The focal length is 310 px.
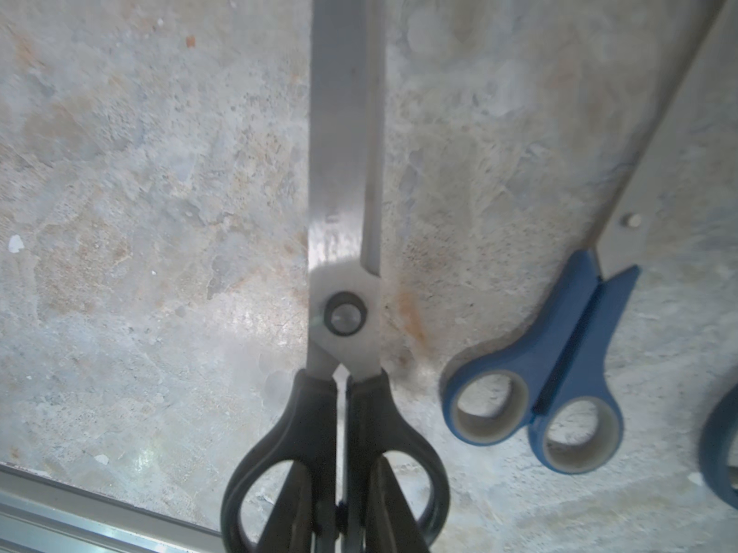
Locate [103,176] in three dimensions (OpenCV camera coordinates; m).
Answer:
(-0.108, -0.038, 0.118)

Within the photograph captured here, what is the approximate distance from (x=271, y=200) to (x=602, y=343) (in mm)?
129

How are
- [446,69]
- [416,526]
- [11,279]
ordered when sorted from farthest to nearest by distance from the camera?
1. [11,279]
2. [446,69]
3. [416,526]

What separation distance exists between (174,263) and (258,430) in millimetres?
81

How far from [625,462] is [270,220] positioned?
0.559 feet

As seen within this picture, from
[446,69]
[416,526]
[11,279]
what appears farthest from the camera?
[11,279]

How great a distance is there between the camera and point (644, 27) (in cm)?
10.1

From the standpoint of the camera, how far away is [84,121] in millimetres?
113

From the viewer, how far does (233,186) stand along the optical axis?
11.6cm

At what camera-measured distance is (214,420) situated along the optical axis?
0.14 metres

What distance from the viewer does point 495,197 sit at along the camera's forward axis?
11.3 cm

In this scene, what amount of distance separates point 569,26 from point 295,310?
4.92 inches

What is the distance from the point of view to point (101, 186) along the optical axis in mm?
119

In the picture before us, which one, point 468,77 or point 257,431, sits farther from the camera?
point 257,431

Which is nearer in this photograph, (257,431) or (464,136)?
(464,136)

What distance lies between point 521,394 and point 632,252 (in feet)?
0.19

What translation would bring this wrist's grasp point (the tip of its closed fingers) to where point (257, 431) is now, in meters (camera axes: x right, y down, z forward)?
(-0.045, 0.015, 0.048)

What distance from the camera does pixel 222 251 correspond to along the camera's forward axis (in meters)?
0.12

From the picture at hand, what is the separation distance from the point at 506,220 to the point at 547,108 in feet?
0.11

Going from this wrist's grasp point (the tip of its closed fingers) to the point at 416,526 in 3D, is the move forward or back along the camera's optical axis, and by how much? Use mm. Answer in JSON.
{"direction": "back", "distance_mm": 27}

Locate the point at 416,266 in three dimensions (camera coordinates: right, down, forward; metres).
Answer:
(0.017, -0.003, 0.120)

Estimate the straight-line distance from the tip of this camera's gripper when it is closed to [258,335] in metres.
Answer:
0.06

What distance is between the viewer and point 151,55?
107 mm

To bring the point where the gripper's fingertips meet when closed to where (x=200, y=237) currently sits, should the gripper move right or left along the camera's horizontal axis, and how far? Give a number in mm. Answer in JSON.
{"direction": "left", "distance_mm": 61}

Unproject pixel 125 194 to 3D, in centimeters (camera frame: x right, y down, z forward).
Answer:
(-10.0, -3.1, 11.9)

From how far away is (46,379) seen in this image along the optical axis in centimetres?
14.2

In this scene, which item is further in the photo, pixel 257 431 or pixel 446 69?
pixel 257 431
